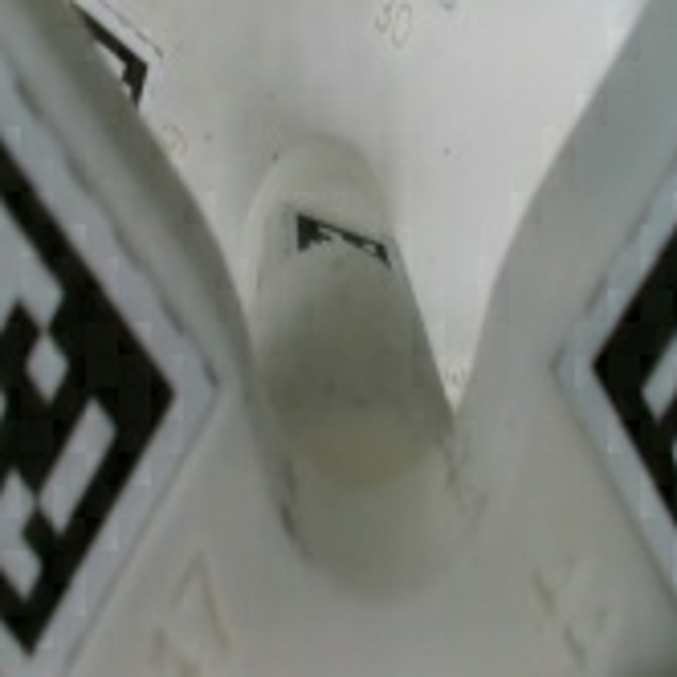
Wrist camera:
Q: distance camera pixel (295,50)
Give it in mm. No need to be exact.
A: around 162 millimetres
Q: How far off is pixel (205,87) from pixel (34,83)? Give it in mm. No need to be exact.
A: around 118 millimetres
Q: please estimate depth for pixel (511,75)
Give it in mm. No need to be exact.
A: around 168 millimetres
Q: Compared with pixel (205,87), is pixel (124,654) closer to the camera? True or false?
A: true
